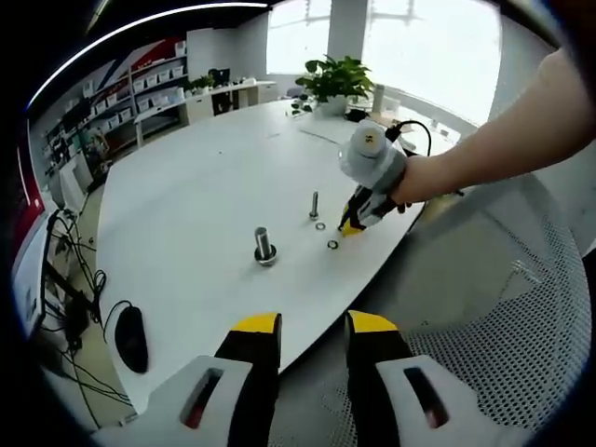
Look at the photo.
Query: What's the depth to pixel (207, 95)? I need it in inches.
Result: Maybe 83.7 in.
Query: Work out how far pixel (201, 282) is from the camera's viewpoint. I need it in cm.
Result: It's 27.2 cm away.
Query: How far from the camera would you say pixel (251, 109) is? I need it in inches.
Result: Maybe 41.3 in.
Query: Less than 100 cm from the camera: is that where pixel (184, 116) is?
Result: No.
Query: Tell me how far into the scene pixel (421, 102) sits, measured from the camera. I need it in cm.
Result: Roughly 190.4 cm.
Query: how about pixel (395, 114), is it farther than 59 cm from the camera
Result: Yes.
